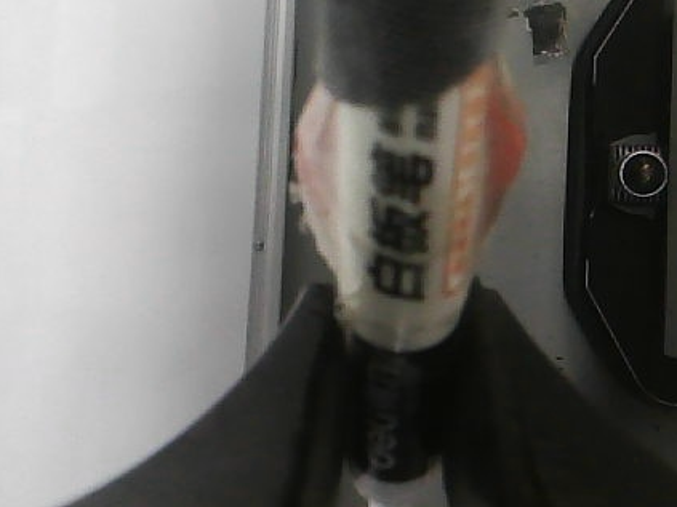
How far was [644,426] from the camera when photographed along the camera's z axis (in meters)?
1.017

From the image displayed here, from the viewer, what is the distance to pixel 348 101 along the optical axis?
0.271 ft

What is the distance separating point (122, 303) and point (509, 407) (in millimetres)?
269

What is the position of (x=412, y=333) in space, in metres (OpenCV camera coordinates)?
(0.010, 0.011, 0.105)

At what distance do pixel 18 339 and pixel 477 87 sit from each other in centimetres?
26.5

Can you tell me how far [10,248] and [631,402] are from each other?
2.940ft

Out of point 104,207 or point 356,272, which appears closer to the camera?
point 356,272

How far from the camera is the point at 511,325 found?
0.110m

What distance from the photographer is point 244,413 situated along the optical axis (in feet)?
0.283

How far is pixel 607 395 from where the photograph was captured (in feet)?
3.361

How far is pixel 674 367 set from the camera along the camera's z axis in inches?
34.10

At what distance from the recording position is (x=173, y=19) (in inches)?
13.21

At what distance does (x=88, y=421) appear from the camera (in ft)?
1.085

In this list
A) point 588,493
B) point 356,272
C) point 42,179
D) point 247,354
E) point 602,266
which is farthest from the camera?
point 602,266

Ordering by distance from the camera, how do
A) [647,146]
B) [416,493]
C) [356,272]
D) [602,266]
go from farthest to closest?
[602,266]
[647,146]
[416,493]
[356,272]

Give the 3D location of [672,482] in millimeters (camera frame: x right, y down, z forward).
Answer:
(31, 21, 73)

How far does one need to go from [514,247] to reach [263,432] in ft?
3.241

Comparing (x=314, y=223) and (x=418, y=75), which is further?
(x=314, y=223)

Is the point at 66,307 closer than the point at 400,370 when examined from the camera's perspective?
No

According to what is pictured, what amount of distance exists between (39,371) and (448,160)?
0.866ft

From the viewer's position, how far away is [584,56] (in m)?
0.952

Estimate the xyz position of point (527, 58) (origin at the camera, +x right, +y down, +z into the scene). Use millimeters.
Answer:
(251, -259, 1012)

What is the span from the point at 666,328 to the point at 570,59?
0.384 meters
